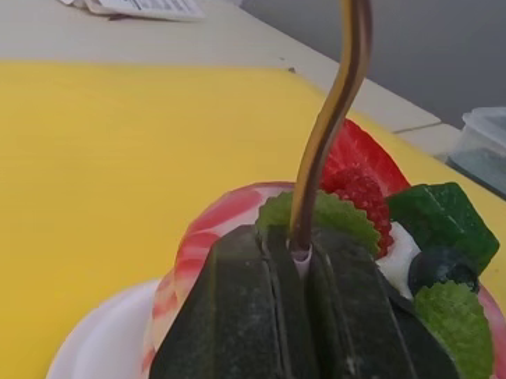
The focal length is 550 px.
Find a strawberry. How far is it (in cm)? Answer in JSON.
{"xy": [351, 186], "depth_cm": 11.5}
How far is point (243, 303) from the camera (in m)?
0.066
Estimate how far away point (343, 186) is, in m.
0.116
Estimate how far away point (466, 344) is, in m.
0.095
